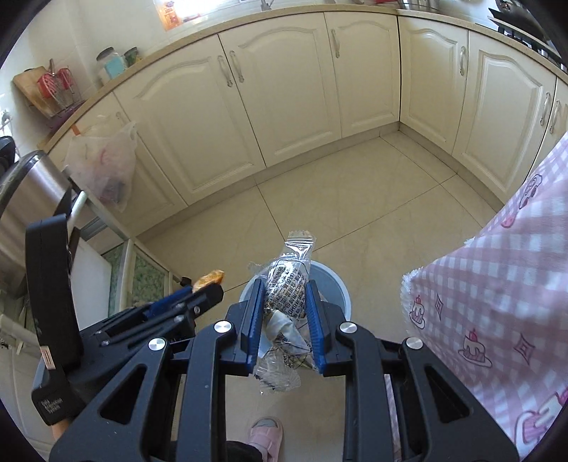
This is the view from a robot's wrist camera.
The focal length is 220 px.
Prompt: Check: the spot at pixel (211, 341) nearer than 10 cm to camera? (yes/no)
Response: Yes.

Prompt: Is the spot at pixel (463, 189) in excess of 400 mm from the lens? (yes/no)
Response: Yes.

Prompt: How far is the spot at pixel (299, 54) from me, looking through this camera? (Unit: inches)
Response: 26.0 in.

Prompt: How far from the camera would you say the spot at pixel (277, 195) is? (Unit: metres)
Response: 1.034 m.

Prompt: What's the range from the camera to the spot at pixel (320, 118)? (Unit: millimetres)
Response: 929 mm.

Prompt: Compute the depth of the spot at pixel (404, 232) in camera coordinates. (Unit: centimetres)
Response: 76.3 cm.

